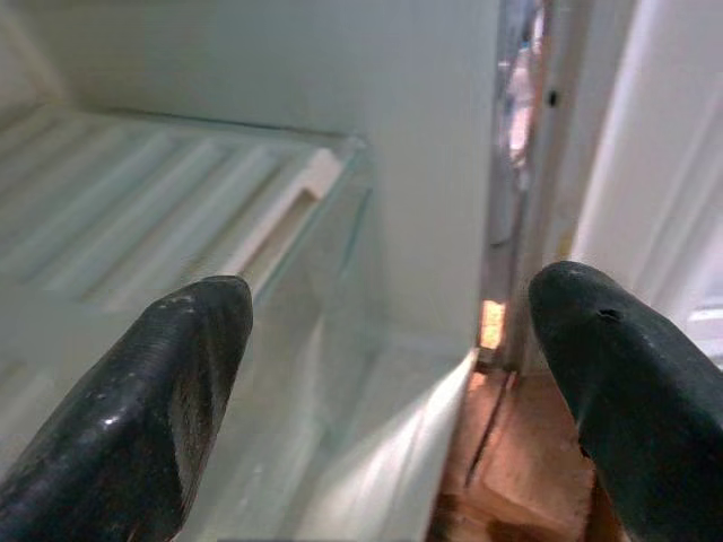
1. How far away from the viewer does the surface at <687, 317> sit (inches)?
10.5
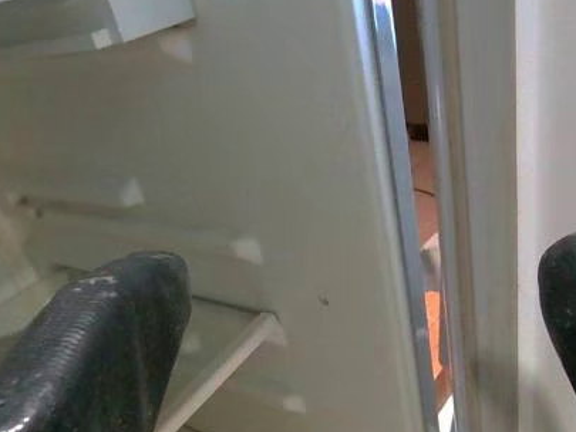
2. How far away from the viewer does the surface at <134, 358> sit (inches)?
3.0
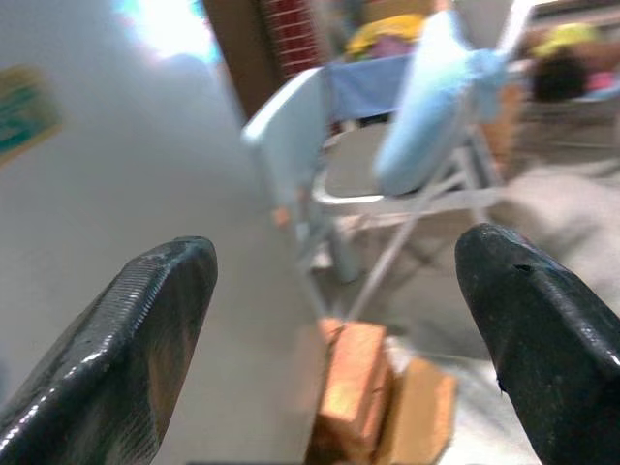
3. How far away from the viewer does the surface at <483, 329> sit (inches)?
3.4
